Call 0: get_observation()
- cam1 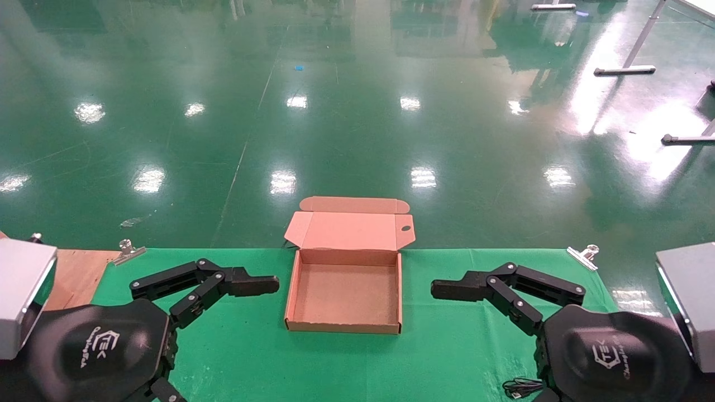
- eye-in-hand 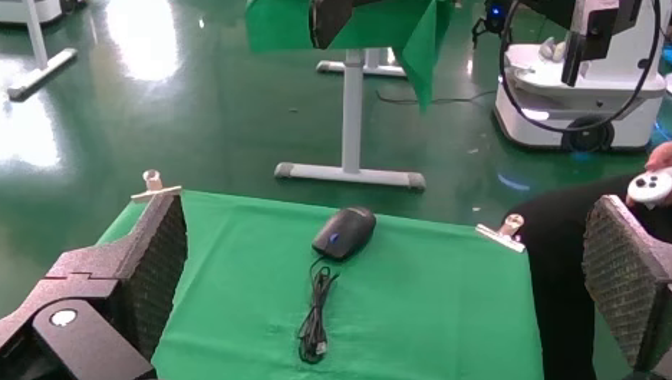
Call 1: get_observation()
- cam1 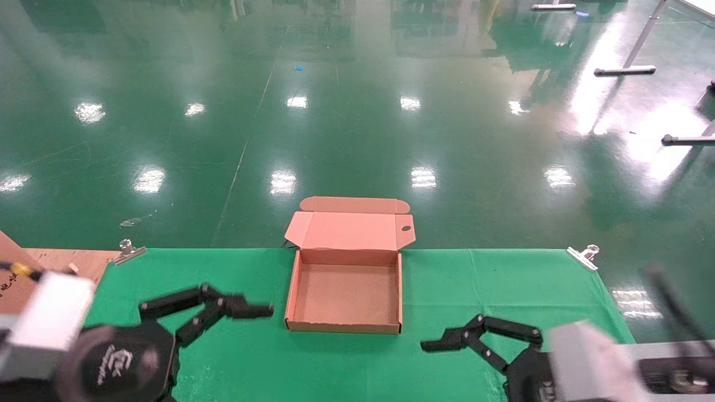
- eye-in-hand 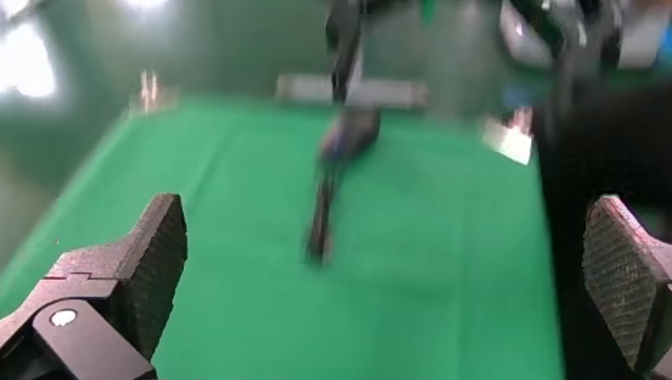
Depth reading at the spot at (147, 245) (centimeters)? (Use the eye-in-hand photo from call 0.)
13.3
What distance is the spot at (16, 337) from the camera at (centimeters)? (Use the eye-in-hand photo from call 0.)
10.6
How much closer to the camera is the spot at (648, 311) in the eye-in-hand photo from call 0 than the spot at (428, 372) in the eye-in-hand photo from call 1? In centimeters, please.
48.6
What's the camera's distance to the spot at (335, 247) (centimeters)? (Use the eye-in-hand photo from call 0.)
87.9
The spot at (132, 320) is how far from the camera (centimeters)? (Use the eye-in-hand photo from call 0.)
12.3
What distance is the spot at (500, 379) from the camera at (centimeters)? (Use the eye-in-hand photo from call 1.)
60.4
